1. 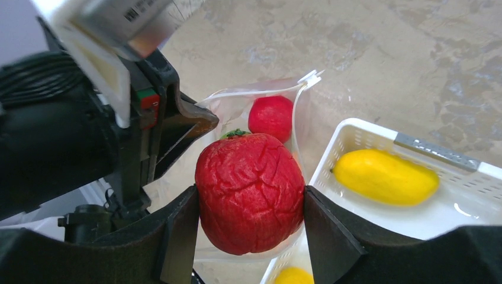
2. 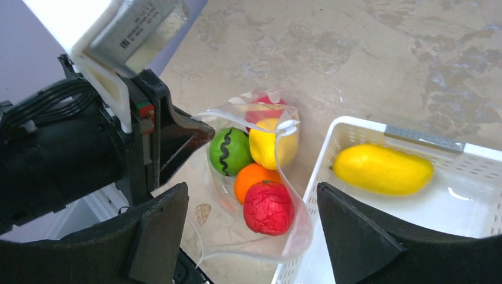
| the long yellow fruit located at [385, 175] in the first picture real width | 6.1 centimeters |
